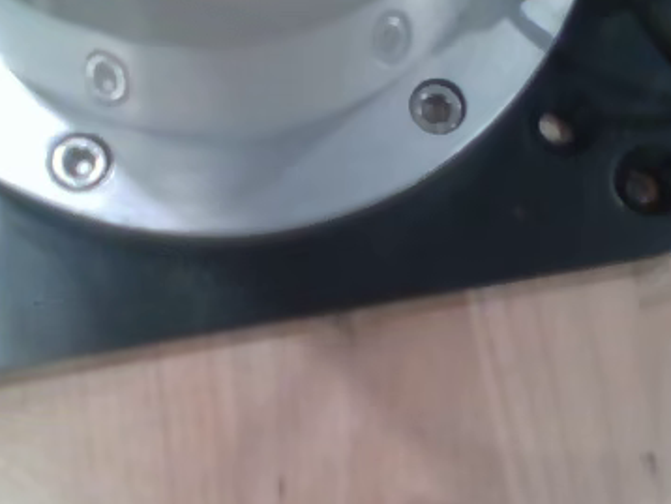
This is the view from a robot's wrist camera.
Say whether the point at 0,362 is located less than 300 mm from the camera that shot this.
yes

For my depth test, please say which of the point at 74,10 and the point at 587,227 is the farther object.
the point at 587,227

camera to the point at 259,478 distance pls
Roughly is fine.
approximately 180 mm

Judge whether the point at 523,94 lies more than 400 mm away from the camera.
no

